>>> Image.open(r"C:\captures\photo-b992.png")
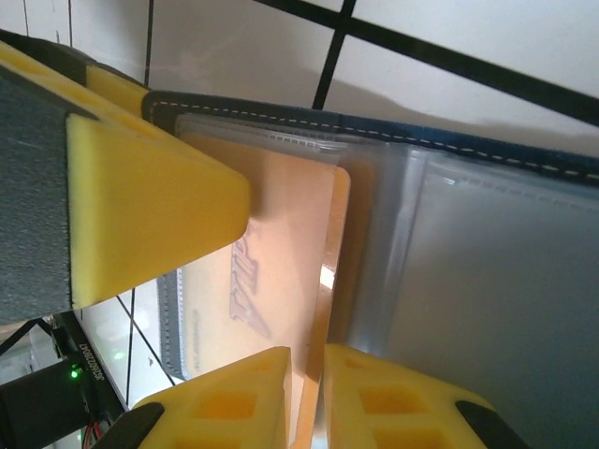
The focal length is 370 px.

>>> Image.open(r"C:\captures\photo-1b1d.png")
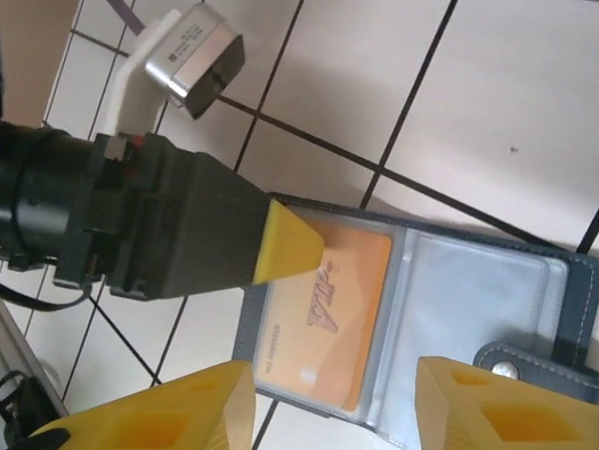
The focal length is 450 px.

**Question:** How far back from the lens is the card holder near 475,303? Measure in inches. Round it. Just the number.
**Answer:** 7

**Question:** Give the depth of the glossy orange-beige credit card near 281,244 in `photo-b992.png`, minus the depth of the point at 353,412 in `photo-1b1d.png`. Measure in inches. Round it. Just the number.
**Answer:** -5

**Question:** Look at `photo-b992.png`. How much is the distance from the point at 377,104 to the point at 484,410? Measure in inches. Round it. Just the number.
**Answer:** 3

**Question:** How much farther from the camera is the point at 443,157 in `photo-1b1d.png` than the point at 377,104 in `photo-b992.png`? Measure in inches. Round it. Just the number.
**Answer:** 5

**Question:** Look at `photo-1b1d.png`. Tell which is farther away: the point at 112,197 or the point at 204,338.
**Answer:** point at 204,338

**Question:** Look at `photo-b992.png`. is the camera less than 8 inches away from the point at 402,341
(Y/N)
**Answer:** Y

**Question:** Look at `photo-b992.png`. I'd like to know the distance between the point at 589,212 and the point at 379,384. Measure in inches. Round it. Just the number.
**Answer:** 2

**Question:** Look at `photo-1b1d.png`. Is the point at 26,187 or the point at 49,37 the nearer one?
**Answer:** point at 26,187

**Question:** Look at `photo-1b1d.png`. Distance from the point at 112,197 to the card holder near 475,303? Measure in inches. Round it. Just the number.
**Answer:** 6

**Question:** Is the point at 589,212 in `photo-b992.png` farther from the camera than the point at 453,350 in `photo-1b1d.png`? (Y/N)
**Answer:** N

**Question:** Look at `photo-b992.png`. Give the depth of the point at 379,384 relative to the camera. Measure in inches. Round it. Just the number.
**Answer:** 3

